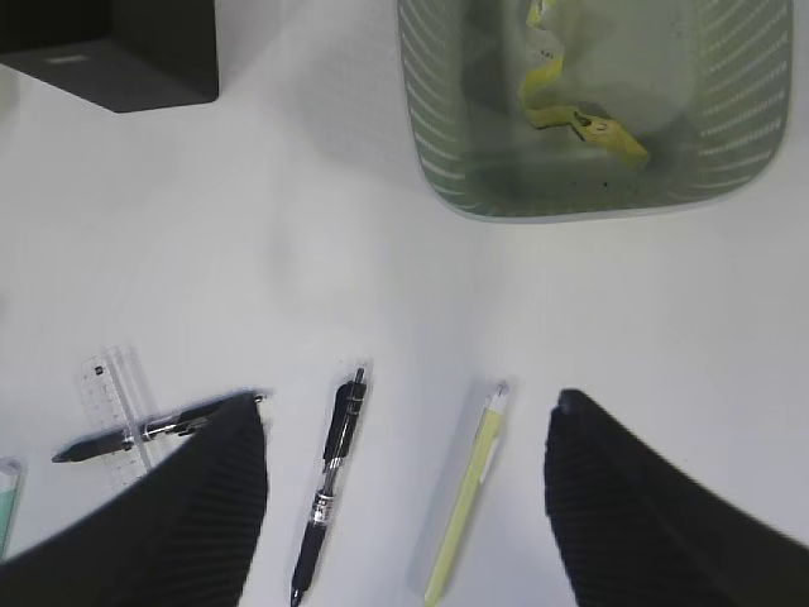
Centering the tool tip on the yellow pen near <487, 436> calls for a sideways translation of 5 centimetres right.
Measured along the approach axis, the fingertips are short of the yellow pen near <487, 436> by 17 centimetres.
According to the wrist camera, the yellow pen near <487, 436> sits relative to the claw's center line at 14 centimetres down.
